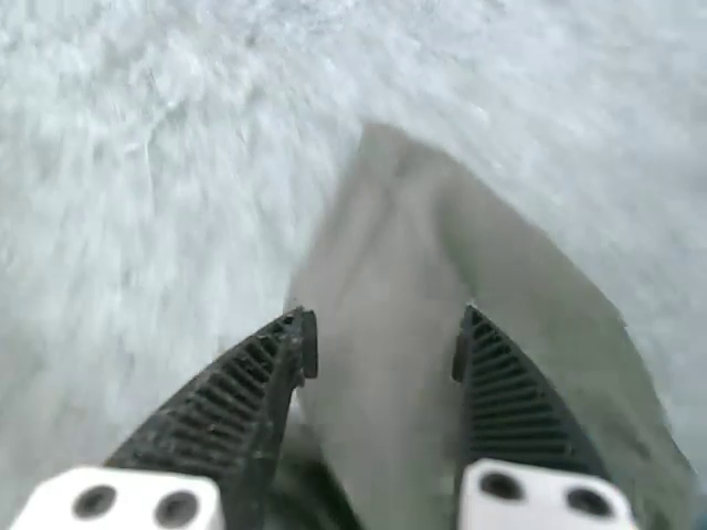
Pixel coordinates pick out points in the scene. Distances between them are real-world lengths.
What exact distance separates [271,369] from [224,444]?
0.079ft

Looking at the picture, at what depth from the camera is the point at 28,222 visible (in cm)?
18.5

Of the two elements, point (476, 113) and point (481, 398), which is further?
point (476, 113)

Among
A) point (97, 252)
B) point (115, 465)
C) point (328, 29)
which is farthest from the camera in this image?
point (97, 252)

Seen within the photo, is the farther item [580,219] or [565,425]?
[580,219]

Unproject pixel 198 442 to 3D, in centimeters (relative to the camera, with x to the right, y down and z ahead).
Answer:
(-2.6, 3.2, 8.8)

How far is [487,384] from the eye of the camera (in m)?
0.103

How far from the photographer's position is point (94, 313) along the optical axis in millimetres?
194

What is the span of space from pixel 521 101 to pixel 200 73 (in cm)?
10.8

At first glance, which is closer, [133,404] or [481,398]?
[481,398]

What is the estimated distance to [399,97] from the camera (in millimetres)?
170

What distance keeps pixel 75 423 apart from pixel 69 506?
0.156 meters

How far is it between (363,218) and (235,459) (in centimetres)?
10.3

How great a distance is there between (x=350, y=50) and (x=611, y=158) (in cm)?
9.7

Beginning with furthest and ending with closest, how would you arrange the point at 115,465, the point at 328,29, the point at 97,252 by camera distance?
the point at 97,252
the point at 328,29
the point at 115,465

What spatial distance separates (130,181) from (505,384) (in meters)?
0.143

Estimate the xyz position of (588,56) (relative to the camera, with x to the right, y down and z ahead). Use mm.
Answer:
(79, -66, 166)

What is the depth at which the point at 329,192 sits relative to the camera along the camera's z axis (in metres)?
0.178

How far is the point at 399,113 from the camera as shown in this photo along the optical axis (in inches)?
6.74

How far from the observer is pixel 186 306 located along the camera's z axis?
0.191 meters

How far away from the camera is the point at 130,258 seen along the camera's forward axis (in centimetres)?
18.7

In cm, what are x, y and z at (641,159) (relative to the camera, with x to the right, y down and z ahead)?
(10.2, -3.4, 17.4)

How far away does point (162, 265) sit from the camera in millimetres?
187
